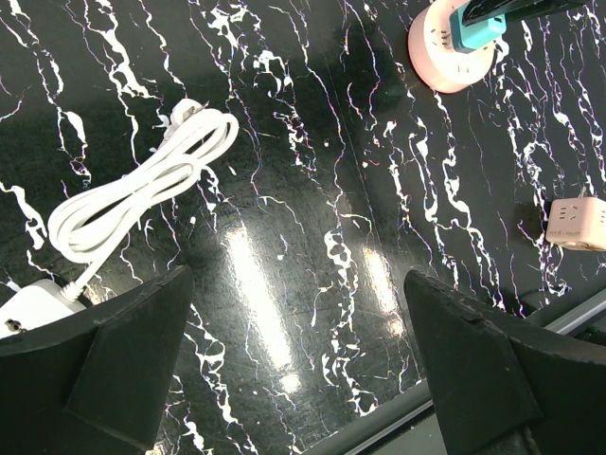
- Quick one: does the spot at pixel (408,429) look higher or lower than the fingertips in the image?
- Lower.
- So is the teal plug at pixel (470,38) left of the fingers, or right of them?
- Right.
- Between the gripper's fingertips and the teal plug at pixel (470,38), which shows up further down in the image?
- The gripper's fingertips.
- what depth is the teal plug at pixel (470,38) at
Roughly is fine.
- About 37 centimeters.
